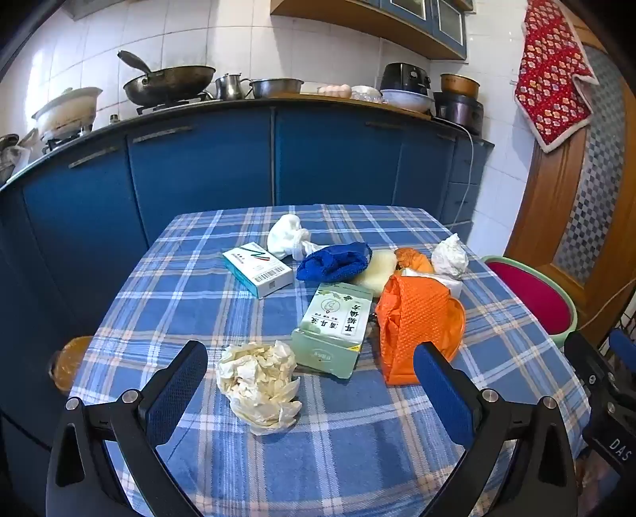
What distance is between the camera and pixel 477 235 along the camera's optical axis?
1268 millimetres

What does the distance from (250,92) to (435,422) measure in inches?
42.67

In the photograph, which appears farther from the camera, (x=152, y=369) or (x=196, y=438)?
(x=152, y=369)

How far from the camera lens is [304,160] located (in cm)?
64.4

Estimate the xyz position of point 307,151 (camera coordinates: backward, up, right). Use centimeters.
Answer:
(-63.4, 34.0, -1.3)

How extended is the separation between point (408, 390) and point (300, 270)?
0.526ft

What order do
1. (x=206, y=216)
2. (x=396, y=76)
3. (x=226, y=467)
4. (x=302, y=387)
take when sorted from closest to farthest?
(x=226, y=467) → (x=302, y=387) → (x=206, y=216) → (x=396, y=76)

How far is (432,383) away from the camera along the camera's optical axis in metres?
0.081

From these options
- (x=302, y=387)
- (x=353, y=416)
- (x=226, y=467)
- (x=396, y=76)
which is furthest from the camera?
(x=396, y=76)

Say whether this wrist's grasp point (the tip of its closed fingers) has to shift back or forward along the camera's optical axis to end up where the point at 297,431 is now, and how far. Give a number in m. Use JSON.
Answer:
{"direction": "forward", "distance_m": 0.020}

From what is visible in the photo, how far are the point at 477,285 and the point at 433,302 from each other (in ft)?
0.562

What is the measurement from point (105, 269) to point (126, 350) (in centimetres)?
51.9

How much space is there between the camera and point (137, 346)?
19.8cm

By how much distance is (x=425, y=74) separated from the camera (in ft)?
2.589

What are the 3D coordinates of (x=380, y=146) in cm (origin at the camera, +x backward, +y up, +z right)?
(-72.3, 42.1, 22.8)

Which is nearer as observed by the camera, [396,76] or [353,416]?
[353,416]

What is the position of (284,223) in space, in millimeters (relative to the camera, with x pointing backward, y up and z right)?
(-310, 63, -36)

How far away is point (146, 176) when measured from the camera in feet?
1.533

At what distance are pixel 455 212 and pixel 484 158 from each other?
0.403 metres

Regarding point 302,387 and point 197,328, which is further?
point 197,328

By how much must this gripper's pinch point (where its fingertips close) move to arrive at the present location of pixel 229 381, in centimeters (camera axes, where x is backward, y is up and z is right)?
(-1.6, -3.8, -5.5)

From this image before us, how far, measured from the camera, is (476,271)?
0.322 meters

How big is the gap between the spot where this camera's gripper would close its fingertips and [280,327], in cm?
11.2

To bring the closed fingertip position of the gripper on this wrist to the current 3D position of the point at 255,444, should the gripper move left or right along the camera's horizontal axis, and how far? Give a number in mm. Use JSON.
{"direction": "left", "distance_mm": 40}

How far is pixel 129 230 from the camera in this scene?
1.659ft

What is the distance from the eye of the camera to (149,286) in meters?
0.277

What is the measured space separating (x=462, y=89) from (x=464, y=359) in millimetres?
1319
